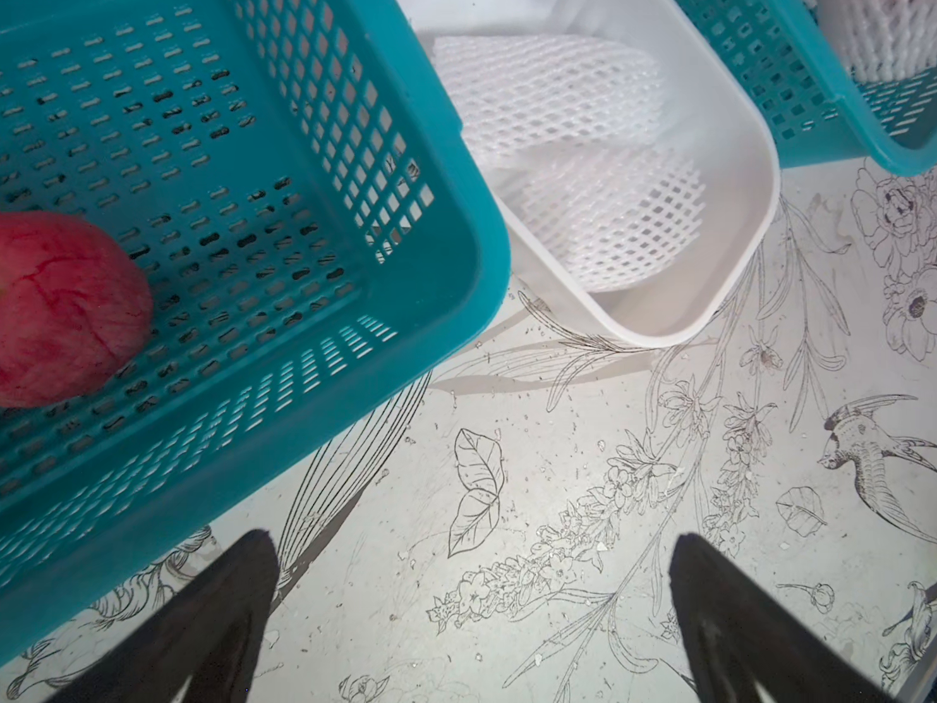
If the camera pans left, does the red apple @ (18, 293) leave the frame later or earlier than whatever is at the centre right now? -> later
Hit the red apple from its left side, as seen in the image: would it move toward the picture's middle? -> yes
